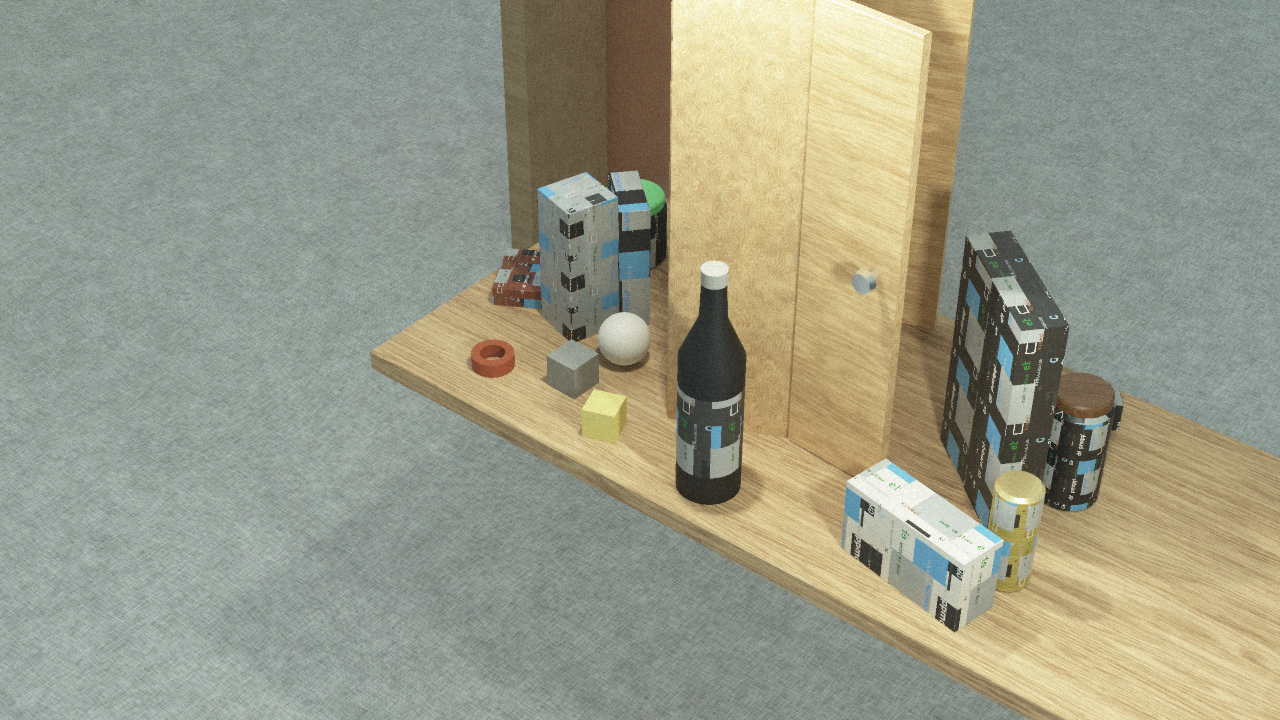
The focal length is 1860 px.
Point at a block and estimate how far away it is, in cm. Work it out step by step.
Position in the image: (573, 369)
Edge pixels: (547, 355), (598, 382)
Span in pixels = √((598 - 547)² + (382 - 355)²) = 58 px
True span ≈ 7.4 cm
Depth = focal length · true span / span in pixels = 1860 · 7.4 / 58 = 237.3 cm
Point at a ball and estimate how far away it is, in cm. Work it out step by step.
Position in the image: (624, 338)
Edge pixels: (598, 338), (650, 338)
Span in pixels = 650 - 598 = 52 px
True span ≈ 6.4 cm
Depth = focal length · true span / span in pixels = 1860 · 6.4 / 52 = 228.9 cm
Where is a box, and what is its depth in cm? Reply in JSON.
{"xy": [1001, 368], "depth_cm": 198.2}
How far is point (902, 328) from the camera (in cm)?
240.8
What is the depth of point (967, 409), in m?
2.11
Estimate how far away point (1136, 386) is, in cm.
351.6
